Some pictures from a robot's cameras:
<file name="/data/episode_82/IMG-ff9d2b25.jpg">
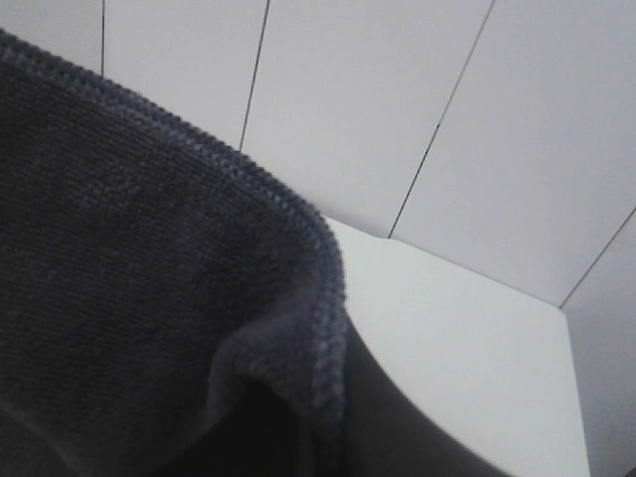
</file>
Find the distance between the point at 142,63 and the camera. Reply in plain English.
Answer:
About 112.1 cm.
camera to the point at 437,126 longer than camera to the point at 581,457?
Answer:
Yes.
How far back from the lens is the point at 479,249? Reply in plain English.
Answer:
Roughly 106.0 cm from the viewpoint.
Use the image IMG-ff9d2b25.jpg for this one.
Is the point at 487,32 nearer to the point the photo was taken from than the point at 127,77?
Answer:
Yes.
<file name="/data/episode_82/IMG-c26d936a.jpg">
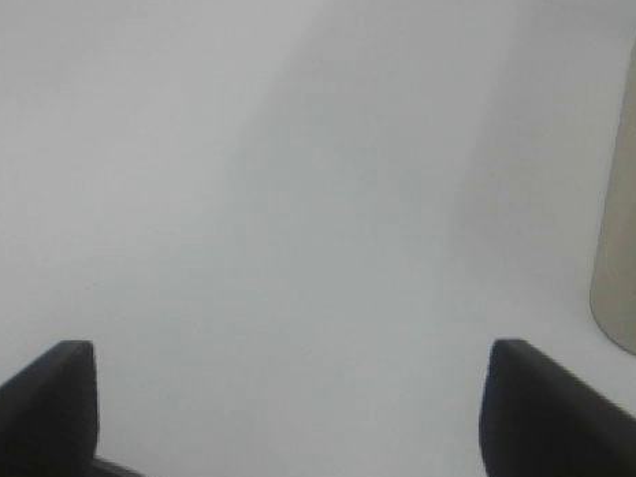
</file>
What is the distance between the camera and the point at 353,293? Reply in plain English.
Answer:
Approximately 41.6 cm.
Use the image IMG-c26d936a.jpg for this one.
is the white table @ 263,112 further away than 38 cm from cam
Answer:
Yes.
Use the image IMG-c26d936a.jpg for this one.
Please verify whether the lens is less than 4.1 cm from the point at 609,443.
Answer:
No.
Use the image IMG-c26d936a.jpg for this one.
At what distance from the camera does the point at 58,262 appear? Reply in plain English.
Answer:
About 41.9 cm from the camera.
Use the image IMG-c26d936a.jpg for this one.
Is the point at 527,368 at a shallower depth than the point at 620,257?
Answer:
Yes.
